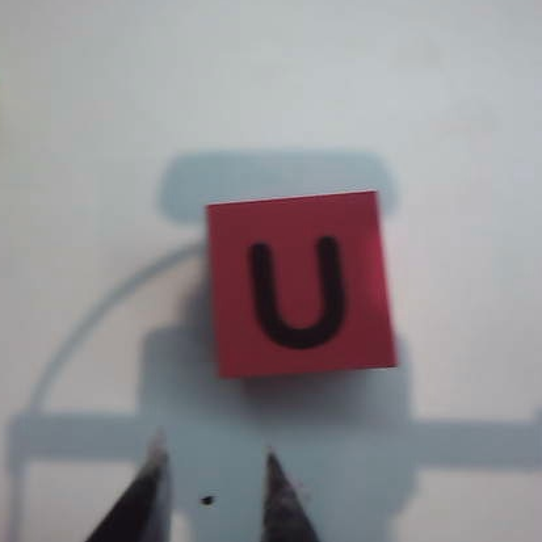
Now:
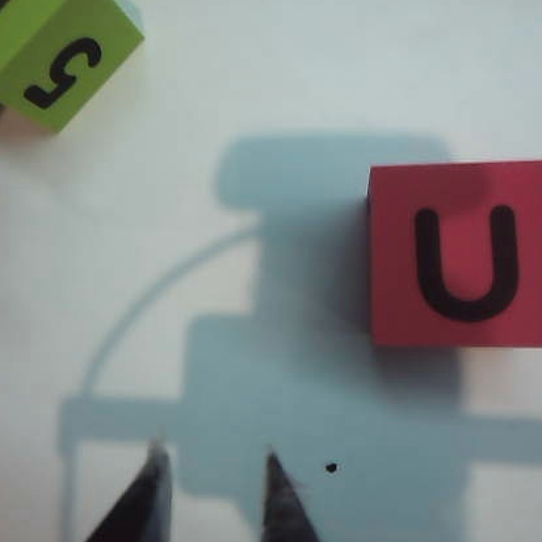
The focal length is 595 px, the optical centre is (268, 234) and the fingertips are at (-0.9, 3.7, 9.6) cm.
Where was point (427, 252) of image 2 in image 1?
[262, 285]
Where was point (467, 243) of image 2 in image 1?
[298, 274]
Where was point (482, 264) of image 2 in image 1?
[312, 293]
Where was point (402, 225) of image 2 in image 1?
[237, 260]
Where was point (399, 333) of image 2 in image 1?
[241, 365]
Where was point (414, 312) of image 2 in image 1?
[254, 344]
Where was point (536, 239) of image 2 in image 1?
[357, 267]
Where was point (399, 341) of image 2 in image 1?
[242, 373]
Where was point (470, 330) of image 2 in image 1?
[305, 356]
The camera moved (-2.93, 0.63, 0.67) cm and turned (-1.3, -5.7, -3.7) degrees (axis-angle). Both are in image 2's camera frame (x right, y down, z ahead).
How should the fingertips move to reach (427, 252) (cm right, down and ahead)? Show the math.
Match in image 1: (262, 285)
Lens distortion: small
With the camera's turn undone = (262, 285) rotated by (1.3, 5.7, 3.7) degrees = (318, 273)
Disparity in x = 318 − 427 = -109 px
Pixels from centre = 318 − 268 = 50 px
Depth = (focal length × move right − pixels from centre × move ahead) / disparity = (595 × (-2.93) − 50 × 0.67) / (-109) = (-1743.35 − 33.5) / (-109) = -1776.85 / (-109) = 16.3 cm
Right of the camera = (x − centre x) × depth / focal length = (427 − 268) × 16.3 / 595 = 4.4 cm
Down from the camera = (y − centre y) × depth / focal length = (252 − 234) × 16.3 / 595 = 0.5 cm
Offset = (right, down, depth) − fingertips = (4.4, 0.5, 16.3) − (-0.9, 3.7, 9.6) = (5.3, -3.2, 6.7) cm
Between the fingers? no
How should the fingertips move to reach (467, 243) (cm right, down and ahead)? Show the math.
Match in image 1: (298, 274)
Lens distortion: small
With the camera's turn undone = (298, 274) rotated by (1.3, 5.7, 3.7) degrees = (355, 265)
Disparity in x = 355 − 467 = -112 px
Pixels from centre = 355 − 268 = 87 px
Depth = (focal length × move right − pixels from centre × move ahead) / disparity = (595 × (-2.93) − 87 × 0.67) / (-112) = (-1743.35 − 58.29) / (-112) = -1801.64 / (-112) = 16.1 cm
Right of the camera = (x − centre x) × depth / focal length = (467 − 268) × 16.1 / 595 = 5.4 cm
Down from the camera = (y − centre y) × depth / focal length = (243 − 234) × 16.1 / 595 = 0.2 cm
Offset = (right, down, depth) − fingertips = (5.4, 0.2, 16.1) − (-0.9, 3.7, 9.6) = (6.3, -3.5, 6.5) cm
Between the fingers? no
